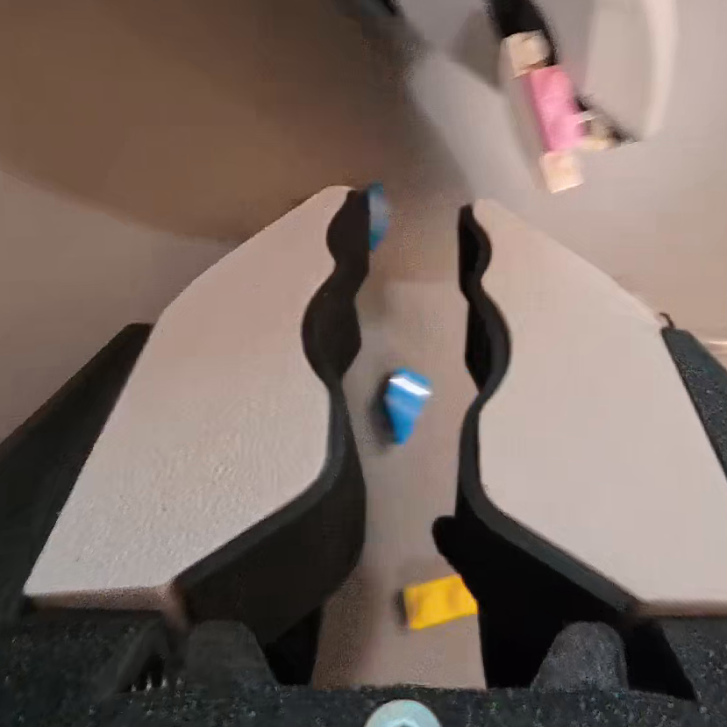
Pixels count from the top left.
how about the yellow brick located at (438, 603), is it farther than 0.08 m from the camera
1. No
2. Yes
2.

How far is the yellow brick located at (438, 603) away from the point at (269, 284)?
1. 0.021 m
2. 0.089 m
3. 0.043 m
2.

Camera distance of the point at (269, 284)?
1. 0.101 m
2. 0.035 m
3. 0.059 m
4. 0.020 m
1.

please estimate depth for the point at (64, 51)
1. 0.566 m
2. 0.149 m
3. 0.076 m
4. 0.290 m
2.

